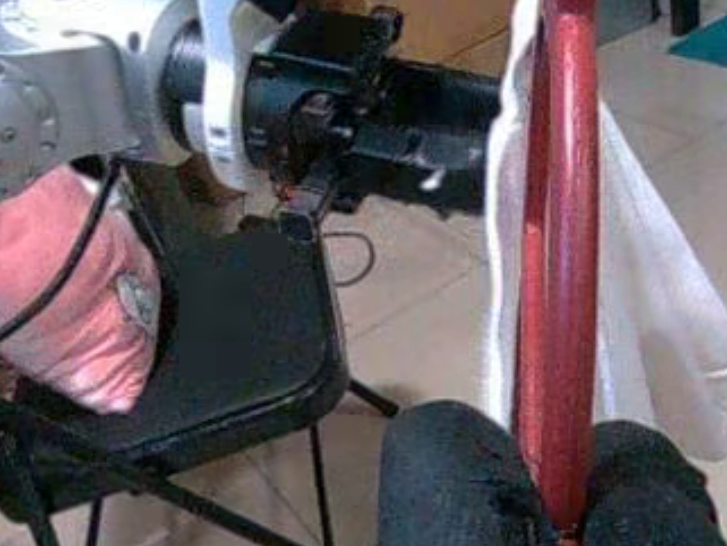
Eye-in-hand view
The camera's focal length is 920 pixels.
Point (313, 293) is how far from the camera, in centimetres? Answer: 98.5cm
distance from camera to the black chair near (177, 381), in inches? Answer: 36.0in
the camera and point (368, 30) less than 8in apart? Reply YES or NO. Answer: NO
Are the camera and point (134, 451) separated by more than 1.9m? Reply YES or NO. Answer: NO
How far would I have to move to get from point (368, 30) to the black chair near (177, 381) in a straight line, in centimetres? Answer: 67.2cm
